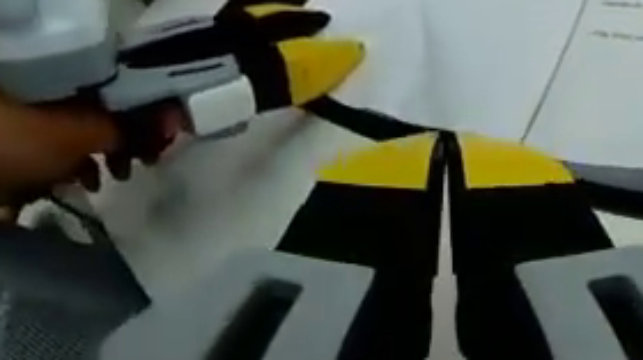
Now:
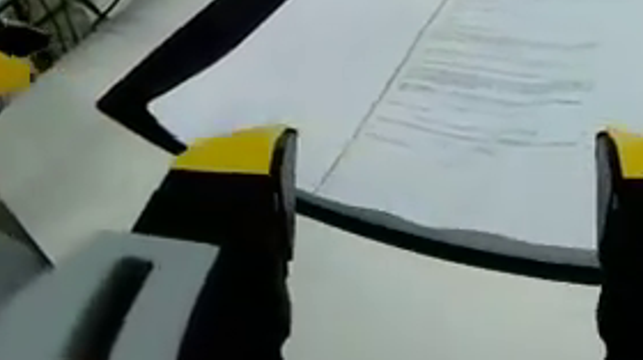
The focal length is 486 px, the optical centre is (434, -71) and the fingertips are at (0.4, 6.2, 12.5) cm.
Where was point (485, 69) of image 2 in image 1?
out of view
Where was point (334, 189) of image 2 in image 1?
[564, 140]
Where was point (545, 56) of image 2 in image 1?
out of view
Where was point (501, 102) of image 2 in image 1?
out of view
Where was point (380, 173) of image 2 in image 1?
[636, 96]
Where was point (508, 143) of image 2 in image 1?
out of view
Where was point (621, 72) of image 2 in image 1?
out of view
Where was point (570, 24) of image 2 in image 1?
out of view
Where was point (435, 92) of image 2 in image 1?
out of view
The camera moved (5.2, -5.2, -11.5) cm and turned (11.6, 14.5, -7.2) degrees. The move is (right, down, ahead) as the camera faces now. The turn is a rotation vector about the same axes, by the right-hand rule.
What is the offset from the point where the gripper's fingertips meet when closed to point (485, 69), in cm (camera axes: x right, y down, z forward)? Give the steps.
Match in image 1: out of view, so can't triangulate
Estimated depth ≈ 33.1 cm
Right of the camera ≈ 3.6 cm
Down from the camera ≈ 9.9 cm
Offset = (right, down, depth) − fingertips = (3.6, 9.9, 33.1) − (0.4, 6.2, 12.5) = (3.2, 3.7, 20.6) cm
Between the fingers? no
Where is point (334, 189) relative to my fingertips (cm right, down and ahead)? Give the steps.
Match in image 1: (564, 140)
Lens distortion: too large to triangulate
Estimated depth ≈ 25.4 cm
Right of the camera ≈ -5.9 cm
Down from the camera ≈ 15.4 cm
Offset = (right, down, depth) − fingertips = (-5.9, 15.4, 25.4) − (0.4, 6.2, 12.5) = (-6.3, 9.2, 12.9) cm
Between the fingers? no
